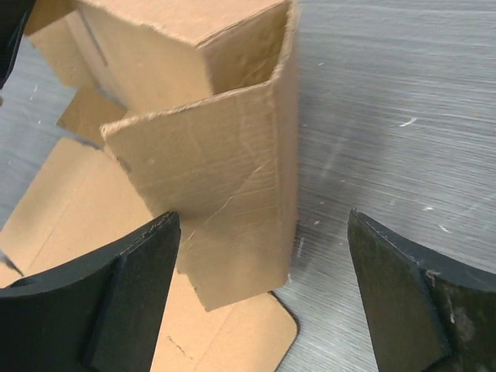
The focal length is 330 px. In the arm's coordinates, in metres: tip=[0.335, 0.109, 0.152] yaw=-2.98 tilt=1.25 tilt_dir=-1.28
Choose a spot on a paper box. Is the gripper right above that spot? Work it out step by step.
Paper box: pixel (184, 119)
Spot straight below the gripper: (278, 227)
Gap right in the image ~ -0.008 m
Gap up in the image ~ 0.024 m
Image right, in the arm's axes = (cos(yaw), sin(yaw)) = (cos(-2.98), sin(-2.98)) = (-0.987, -0.161)
Image up, in the arm's axes = (-sin(yaw), cos(yaw)) = (0.161, -0.987)
Move = gap right * image right + gap up * image up = -0.008 * (-0.987, -0.161) + 0.024 * (0.161, -0.987) = (0.012, -0.022) m
Target = tip + move = (0.335, 0.109) + (0.012, -0.022) = (0.347, 0.087) m
Length of the move = sqrt(0.012**2 + (-0.022)**2) = 0.025 m
Lined up (within 0.02 m)? 0.025 >= 0.02, so no
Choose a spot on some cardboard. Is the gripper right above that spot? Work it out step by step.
Cardboard: pixel (81, 203)
Spot straight below the gripper: (278, 227)
Gap right in the image ~ -0.286 m
Gap up in the image ~ 0.071 m
Image right, in the arm's axes = (cos(yaw), sin(yaw)) = (cos(-2.98), sin(-2.98)) = (-0.987, -0.161)
Image up, in the arm's axes = (-sin(yaw), cos(yaw)) = (0.161, -0.987)
Move = gap right * image right + gap up * image up = -0.286 * (-0.987, -0.161) + 0.071 * (0.161, -0.987) = (0.294, -0.024) m
Target = tip + move = (0.335, 0.109) + (0.294, -0.024) = (0.629, 0.085) m
Length of the move = sqrt(0.294**2 + (-0.024)**2) = 0.295 m
Lined up (within 0.02 m)? 0.295 >= 0.02, so no
